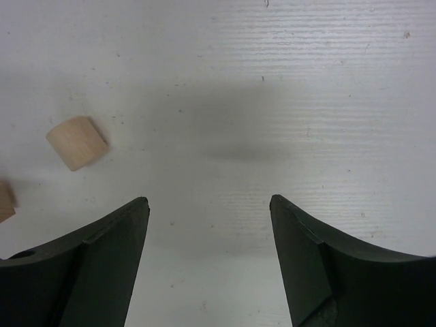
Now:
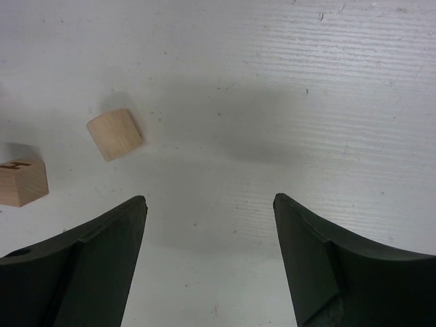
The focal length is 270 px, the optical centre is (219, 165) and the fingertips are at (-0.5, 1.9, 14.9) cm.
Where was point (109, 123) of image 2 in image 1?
[68, 132]
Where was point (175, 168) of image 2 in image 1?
[145, 170]
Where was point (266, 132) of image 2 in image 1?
[229, 124]
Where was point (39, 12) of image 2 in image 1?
out of view
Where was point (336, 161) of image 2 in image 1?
[300, 144]
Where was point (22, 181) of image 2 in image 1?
out of view
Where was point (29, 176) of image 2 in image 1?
out of view
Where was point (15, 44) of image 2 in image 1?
out of view
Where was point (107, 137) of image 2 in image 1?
[69, 147]
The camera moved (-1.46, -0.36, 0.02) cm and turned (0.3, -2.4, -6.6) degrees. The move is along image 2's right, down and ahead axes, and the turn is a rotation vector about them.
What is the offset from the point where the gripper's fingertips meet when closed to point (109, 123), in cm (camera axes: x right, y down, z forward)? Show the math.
Same point in image 1: (68, 132)
Lens distortion: small
Corrected for the turn = (68, 132) rotated by (-0.3, 2.4, 6.6) degrees = (87, 118)
Parallax in x = 87 - 109 = -22 px
Pixels from centre = 87 - 219 = -132 px
Depth = (focal length * move right - pixels from centre * move ahead) / parallax = (270 * (-1.46) - (-132) * 0.02) / (-22) = (-394.2 - (-2.64)) / (-22) = -391.56 / (-22) = 17.8 cm
Right of the camera = (x - centre x) * depth / focal length = (109 - 219) * 17.8 / 270 = -7.3 cm
Down from the camera = (y - centre y) * depth / focal length = (123 - 165) * 17.8 / 270 = -2.8 cm
Offset = (right, down, depth) - fingertips = (-7.3, -2.8, 17.8) - (-0.5, 1.9, 14.9) = (-6.8, -4.7, 2.9) cm
Is that point where the fingertips would close? no
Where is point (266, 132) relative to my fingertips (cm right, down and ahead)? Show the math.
Same point in image 1: (229, 124)
Lens distortion: small
Corrected for the turn = (229, 124) rotated by (-0.3, 2.4, 6.6) degrees = (245, 127)
Parallax in x = 245 - 266 = -21 px
Pixels from centre = 245 - 219 = 26 px
Depth = (focal length * move right - pixels from centre * move ahead) / parallax = (270 * (-1.46) - 26 * 0.02) / (-21) = (-394.2 - 0.52) / (-21) = -394.72 / (-21) = 18.8 cm
Right of the camera = (x - centre x) * depth / focal length = (266 - 219) * 18.8 / 270 = 3.3 cm
Down from the camera = (y - centre y) * depth / focal length = (132 - 165) * 18.8 / 270 = -2.3 cm
Offset = (right, down, depth) - fingertips = (3.3, -2.3, 18.8) - (-0.5, 1.9, 14.9) = (3.8, -4.2, 3.9) cm
Is that point where the fingertips would close? no
